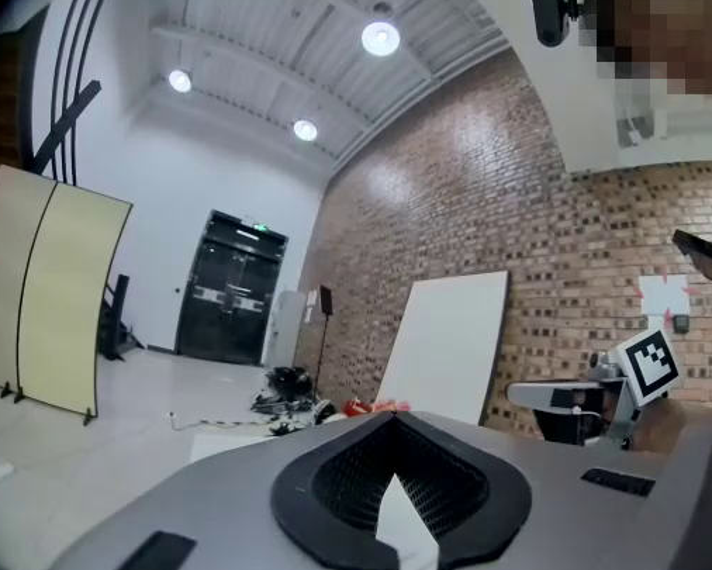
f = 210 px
Q1. Depth reading at point [211, 399]? Reply in plain English.
A1. Maybe 2.35 meters.

Q2. Depth reading at point [320, 375]? Reply in plain English.
A2. Maybe 3.15 meters.

Q3. Depth reading at point [555, 228]? Reply in plain English.
A3. Maybe 1.04 meters.

